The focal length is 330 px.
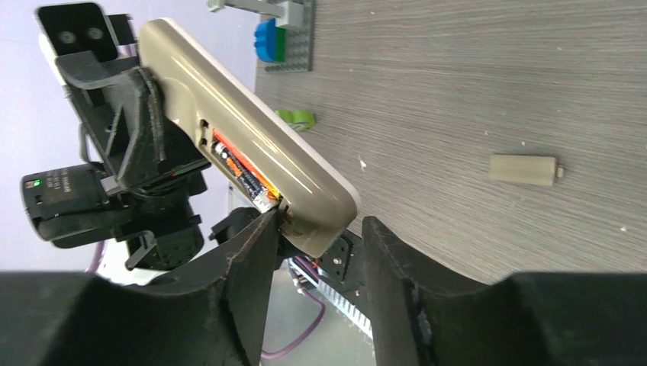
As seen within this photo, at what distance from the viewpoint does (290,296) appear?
24.33 inches

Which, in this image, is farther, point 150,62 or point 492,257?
point 492,257

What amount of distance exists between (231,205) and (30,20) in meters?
0.47

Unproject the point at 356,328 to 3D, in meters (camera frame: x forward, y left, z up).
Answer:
(0.476, -0.045, -0.209)

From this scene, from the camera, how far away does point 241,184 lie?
0.15 m

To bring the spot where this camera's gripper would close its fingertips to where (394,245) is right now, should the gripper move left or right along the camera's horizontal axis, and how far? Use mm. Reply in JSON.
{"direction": "right", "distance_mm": 25}

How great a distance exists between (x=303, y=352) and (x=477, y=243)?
41.3cm

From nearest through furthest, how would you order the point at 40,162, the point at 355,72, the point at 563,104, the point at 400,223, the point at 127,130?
1. the point at 127,130
2. the point at 563,104
3. the point at 400,223
4. the point at 355,72
5. the point at 40,162

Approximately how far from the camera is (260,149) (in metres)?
0.13

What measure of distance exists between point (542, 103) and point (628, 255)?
13.1cm

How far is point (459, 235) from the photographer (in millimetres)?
343

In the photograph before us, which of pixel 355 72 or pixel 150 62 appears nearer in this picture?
pixel 150 62

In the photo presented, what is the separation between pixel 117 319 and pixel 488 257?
13.35 inches

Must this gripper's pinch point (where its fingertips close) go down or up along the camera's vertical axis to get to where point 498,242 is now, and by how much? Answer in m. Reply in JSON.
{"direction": "down", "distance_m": 0.039}

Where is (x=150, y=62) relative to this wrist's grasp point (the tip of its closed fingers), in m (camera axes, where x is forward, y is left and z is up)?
(0.003, 0.078, 0.073)

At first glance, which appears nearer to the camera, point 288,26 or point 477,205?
point 477,205

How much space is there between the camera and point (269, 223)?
132 mm

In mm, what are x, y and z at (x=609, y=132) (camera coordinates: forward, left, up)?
(242, -210, 39)

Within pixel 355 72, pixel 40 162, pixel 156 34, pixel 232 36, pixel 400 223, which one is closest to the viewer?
pixel 156 34

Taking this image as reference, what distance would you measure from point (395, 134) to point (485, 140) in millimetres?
109

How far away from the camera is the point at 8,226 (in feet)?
1.75

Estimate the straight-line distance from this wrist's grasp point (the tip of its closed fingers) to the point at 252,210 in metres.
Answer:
0.34

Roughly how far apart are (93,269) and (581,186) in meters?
0.48

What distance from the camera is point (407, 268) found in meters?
0.08

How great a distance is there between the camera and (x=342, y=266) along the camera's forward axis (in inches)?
18.81

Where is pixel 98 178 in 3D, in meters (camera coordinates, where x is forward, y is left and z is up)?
(0.278, 0.194, 0.005)

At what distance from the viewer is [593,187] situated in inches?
9.93
